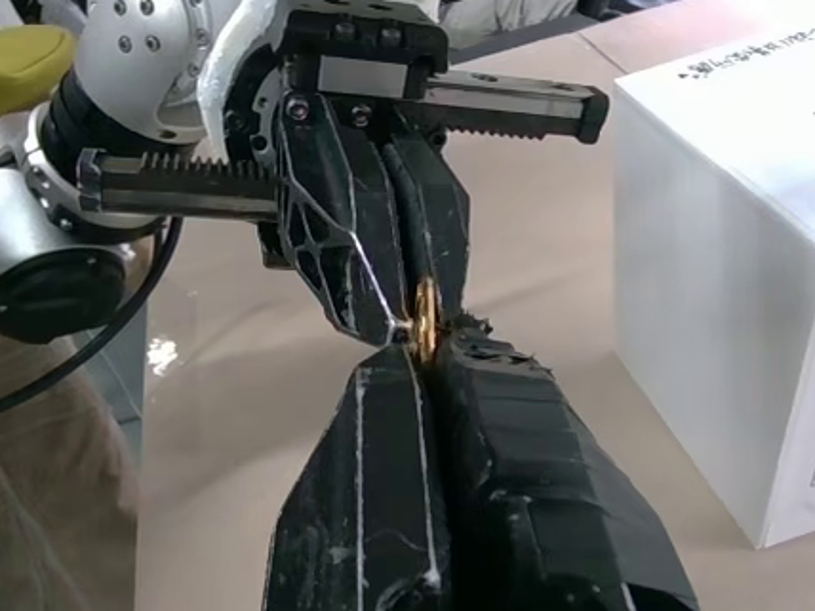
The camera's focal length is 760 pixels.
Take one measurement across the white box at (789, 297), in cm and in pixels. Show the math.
Physical size ~ 19.3 cm
Edges: (789, 29), (789, 537)
Size in the image = 537 - 29 = 508 px
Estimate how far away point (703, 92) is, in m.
0.270
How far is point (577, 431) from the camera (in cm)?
7.2
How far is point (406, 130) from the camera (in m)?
0.167
